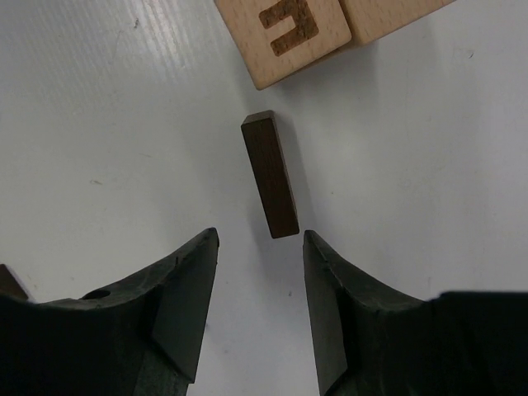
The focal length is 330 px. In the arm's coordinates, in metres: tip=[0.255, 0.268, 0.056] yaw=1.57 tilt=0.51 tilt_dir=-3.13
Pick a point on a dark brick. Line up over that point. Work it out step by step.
Dark brick: at (271, 175)
Spot straight below the gripper: (263, 202)
Error right in the picture ≈ 0.006 m
Error up in the picture ≈ 0.025 m
Picture right, in the arm's axes = (cos(yaw), sin(yaw)) = (cos(1.57), sin(1.57)) = (0.001, 1.000)
Picture up, in the arm's axes = (-sin(yaw), cos(yaw)) = (-1.000, 0.001)
Move = error right * picture right + error up * picture up = 0.006 * (0.001, 1.000) + 0.025 * (-1.000, 0.001) = (-0.025, 0.006) m
Goal = tip + move = (0.255, 0.268) + (-0.025, 0.006) = (0.230, 0.274) m
Distance to move = sqrt((-0.025)^2 + 0.006^2) = 0.026 m
Lined up before moving (within 0.02 m)? 0.026 >= 0.02, so no
